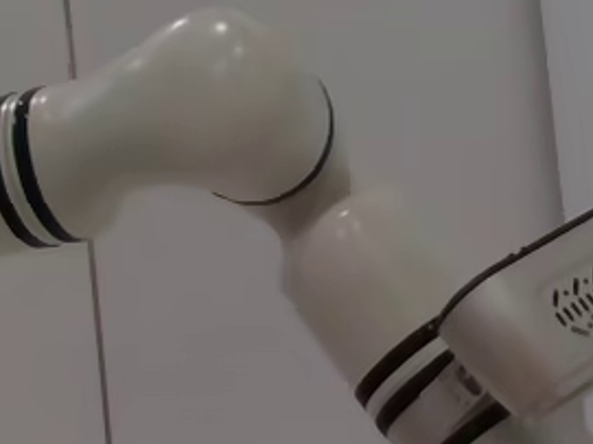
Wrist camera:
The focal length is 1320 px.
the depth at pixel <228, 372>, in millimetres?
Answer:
About 967 millimetres from the camera.
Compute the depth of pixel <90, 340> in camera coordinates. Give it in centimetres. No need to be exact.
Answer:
About 93 centimetres.
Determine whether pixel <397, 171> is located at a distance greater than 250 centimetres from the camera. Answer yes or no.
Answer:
no
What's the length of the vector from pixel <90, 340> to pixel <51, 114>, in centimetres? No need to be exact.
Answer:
About 46 centimetres, straight-line.
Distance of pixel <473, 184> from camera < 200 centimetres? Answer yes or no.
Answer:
yes
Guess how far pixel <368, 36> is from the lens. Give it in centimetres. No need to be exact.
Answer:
The depth is 102 centimetres.
